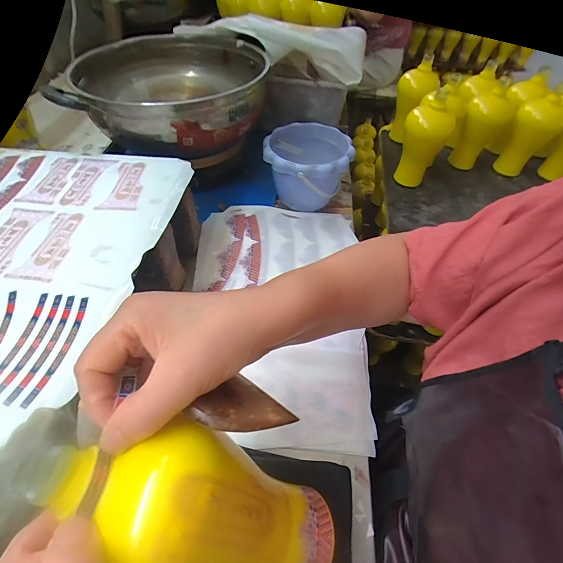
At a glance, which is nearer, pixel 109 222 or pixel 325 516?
pixel 325 516

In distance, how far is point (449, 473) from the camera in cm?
23.2

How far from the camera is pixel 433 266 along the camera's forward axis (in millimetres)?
286

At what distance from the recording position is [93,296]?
1.089ft

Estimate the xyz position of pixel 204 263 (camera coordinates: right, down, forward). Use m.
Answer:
(-0.128, -0.031, 0.534)

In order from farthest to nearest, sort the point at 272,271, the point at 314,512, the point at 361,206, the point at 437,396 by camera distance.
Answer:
1. the point at 361,206
2. the point at 272,271
3. the point at 437,396
4. the point at 314,512

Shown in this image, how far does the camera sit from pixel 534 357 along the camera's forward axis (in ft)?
0.685

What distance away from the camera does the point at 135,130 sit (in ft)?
1.623

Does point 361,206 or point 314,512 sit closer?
point 314,512

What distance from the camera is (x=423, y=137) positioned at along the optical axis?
760mm

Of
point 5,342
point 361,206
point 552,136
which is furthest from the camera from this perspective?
point 361,206

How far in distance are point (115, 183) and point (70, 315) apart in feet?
0.703

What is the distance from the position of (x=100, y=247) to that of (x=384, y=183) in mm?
722

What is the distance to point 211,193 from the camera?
0.648 m

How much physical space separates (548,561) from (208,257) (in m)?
0.493

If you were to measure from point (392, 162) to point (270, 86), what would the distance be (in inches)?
19.14

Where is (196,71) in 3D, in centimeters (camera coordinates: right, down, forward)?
(-16.9, -41.9, 64.0)

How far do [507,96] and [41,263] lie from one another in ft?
3.479

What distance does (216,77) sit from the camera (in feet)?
2.222

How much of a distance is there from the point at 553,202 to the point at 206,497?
26.8 centimetres

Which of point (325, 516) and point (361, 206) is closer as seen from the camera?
point (325, 516)

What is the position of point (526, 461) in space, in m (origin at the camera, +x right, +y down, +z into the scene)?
(0.143, 0.105, 0.188)

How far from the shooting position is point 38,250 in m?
0.372
